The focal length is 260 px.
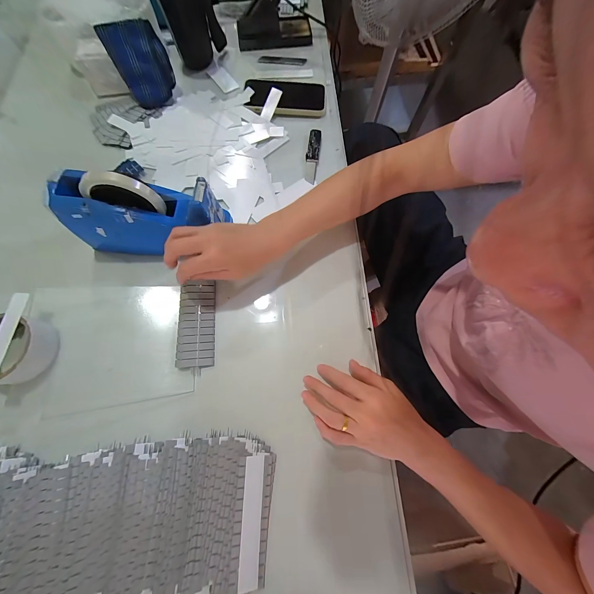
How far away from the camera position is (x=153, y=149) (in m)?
0.468

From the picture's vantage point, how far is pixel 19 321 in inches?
12.93

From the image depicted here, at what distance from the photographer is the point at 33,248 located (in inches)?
16.25

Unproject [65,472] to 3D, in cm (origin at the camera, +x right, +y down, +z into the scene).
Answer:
(-26.7, 20.2, 29.4)

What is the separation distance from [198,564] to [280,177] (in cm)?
52.9

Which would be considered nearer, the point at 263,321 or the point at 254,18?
the point at 263,321

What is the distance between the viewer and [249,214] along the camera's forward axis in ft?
1.410

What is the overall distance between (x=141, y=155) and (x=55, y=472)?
1.603 feet

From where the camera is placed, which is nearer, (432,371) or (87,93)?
(432,371)

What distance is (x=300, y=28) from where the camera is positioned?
1.917 feet

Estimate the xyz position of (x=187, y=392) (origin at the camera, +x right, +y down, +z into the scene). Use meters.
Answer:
(-0.146, 0.128, 0.342)

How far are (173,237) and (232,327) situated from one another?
0.469 feet

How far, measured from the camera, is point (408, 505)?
0.467 meters

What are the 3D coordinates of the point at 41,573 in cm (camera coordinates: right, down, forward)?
(-26.7, 29.0, 26.7)

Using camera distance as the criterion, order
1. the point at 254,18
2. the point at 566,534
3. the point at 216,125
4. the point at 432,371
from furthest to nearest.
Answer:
the point at 254,18 → the point at 216,125 → the point at 432,371 → the point at 566,534

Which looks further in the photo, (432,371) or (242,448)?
(432,371)

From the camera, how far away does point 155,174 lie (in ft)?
1.488

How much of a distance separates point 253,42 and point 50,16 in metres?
0.369

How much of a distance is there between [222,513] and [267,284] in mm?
283

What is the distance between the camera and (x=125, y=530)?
28.0cm

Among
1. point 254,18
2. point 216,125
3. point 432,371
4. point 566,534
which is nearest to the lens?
point 566,534

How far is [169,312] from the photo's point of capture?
0.371 m

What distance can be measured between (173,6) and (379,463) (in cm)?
80.5
